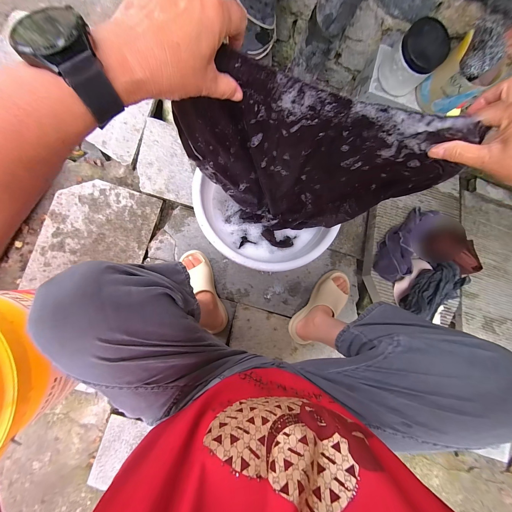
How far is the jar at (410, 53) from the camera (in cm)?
45.0
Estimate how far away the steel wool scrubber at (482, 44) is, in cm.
38.9
